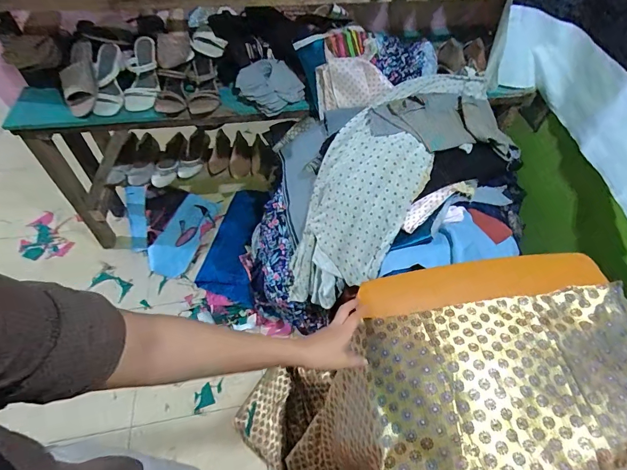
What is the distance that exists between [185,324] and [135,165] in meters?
1.15

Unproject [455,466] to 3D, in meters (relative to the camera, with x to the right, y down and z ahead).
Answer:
(0.178, 0.289, 0.444)

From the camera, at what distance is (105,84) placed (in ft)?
3.55

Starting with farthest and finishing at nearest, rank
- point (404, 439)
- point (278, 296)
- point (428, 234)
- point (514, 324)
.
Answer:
1. point (278, 296)
2. point (428, 234)
3. point (514, 324)
4. point (404, 439)

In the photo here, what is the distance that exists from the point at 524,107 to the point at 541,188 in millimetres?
279

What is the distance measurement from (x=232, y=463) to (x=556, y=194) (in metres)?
1.31

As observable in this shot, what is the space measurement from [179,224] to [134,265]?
23.5 cm

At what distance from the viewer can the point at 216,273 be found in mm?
1478

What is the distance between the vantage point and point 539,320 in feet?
1.73

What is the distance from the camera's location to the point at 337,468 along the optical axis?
91.8 centimetres

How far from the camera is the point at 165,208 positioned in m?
1.58

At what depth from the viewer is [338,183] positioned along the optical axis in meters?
0.90

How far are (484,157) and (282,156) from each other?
584 mm

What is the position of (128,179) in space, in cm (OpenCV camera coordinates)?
(-65.5, -20.0, 139.1)

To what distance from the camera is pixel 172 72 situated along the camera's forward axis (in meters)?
1.06

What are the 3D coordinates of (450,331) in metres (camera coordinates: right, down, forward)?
(0.206, 0.144, 0.532)

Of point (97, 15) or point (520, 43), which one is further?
point (97, 15)

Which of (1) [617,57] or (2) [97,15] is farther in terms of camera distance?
(2) [97,15]

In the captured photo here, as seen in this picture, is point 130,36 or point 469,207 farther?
point 130,36

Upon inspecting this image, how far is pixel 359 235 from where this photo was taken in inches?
34.06

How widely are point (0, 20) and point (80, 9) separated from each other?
221 millimetres

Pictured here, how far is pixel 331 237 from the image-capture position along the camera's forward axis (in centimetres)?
90.1

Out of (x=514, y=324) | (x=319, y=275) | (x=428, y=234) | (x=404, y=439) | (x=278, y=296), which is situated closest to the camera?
(x=404, y=439)
